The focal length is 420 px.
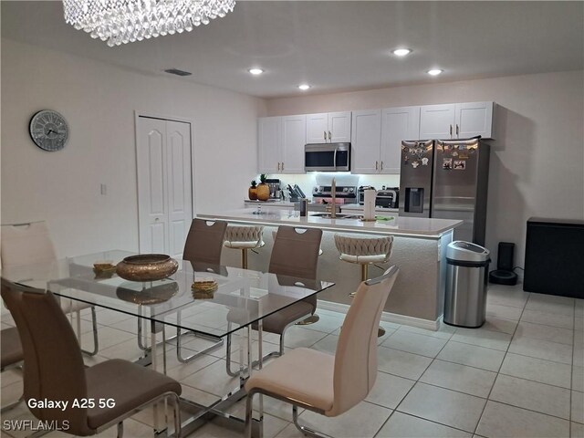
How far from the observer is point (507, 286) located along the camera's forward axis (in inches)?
206

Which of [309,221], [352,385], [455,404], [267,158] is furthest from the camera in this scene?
[267,158]

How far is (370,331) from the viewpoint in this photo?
72.4 inches

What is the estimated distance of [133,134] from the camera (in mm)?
5191

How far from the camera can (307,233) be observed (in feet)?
9.95

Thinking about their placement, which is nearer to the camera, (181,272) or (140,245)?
(181,272)

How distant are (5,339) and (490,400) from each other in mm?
2835

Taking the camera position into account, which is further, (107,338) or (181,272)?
(107,338)

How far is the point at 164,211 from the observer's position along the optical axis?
5.67 meters

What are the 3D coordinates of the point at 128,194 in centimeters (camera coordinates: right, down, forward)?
(-199, -29, 517)

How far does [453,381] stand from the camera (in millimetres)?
2830

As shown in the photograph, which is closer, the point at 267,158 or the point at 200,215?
the point at 200,215

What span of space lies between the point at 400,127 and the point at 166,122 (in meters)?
3.17

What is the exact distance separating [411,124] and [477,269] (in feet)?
8.91

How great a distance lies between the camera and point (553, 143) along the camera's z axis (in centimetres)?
525

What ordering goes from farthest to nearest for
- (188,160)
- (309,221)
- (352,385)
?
(188,160)
(309,221)
(352,385)

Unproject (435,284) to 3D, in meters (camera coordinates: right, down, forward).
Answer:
(1.25, 0.57, 3.70)

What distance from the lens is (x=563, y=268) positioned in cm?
481

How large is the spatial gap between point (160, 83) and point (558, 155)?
509 cm

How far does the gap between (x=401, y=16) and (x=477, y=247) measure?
81.8 inches

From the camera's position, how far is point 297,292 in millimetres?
2498

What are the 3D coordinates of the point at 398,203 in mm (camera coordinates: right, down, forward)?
(1486, -223, 5938)

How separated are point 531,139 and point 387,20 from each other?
2984mm
